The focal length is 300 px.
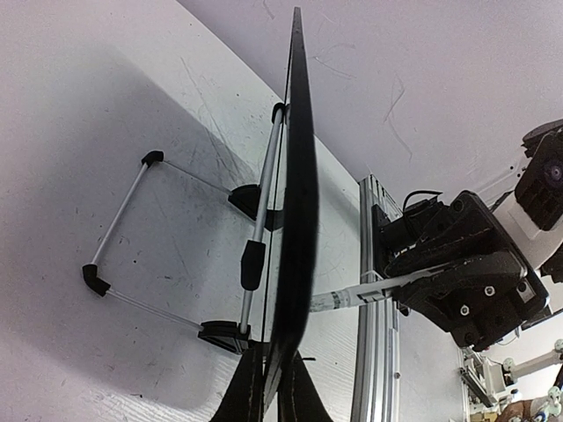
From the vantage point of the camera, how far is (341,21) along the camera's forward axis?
510 mm

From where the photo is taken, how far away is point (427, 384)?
45.9cm

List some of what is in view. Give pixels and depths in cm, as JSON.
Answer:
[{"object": "board", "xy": [299, 221], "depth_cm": 5.9}]

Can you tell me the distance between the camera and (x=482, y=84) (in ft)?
1.642

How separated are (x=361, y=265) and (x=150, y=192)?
0.381 m

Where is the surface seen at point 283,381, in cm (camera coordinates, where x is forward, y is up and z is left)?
(7.3, -4.8, -0.3)

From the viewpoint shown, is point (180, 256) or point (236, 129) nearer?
point (180, 256)

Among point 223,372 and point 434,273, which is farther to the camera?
point 223,372

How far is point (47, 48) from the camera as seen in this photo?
0.233m

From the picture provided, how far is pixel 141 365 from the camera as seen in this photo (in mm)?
182

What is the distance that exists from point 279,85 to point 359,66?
17.9 cm

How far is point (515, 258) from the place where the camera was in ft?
0.454

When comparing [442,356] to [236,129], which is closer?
[236,129]

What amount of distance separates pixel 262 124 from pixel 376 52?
29.0 cm

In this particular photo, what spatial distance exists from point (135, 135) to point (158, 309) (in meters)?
0.176

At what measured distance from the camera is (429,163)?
643 millimetres

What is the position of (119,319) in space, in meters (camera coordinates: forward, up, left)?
(0.188, -0.083, 0.113)

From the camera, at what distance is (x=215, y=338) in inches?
8.97
